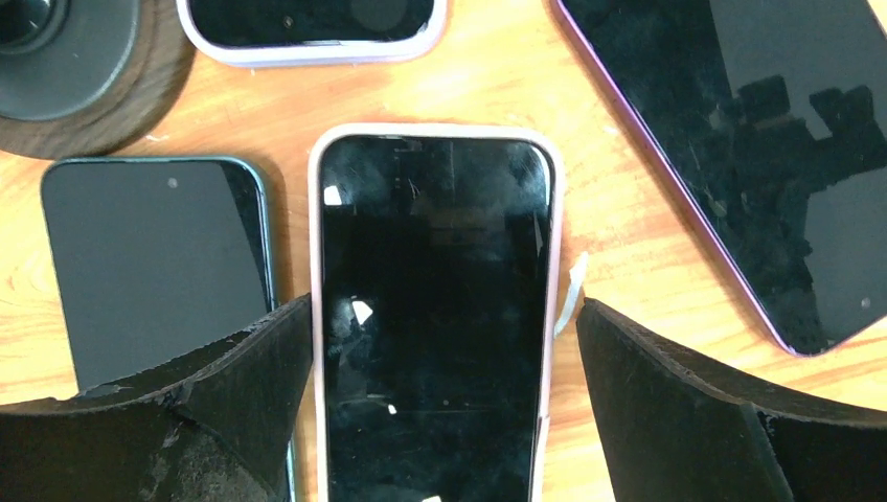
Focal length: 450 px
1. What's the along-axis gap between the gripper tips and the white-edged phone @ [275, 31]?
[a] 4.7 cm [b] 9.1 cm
[a] 4.7 cm
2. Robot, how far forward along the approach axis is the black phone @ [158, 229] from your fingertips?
1.3 cm
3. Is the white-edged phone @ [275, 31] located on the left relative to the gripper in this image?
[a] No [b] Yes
[b] Yes
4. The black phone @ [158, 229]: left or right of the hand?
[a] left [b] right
[a] left
